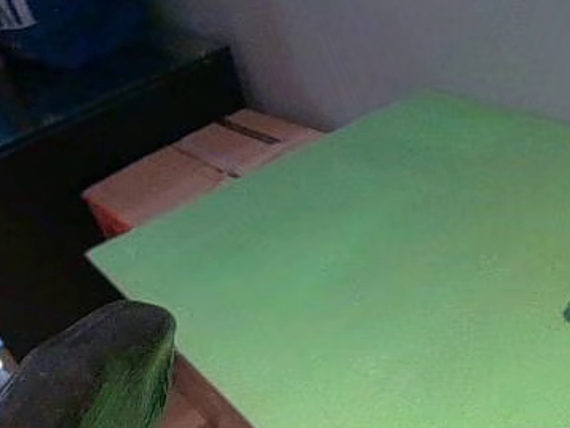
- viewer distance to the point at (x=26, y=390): 7.1 centimetres.
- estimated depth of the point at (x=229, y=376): 43.9 centimetres.
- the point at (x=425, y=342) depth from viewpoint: 43.0 centimetres.
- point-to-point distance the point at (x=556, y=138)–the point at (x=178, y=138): 60.3 centimetres.
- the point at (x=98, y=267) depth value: 58.6 centimetres.
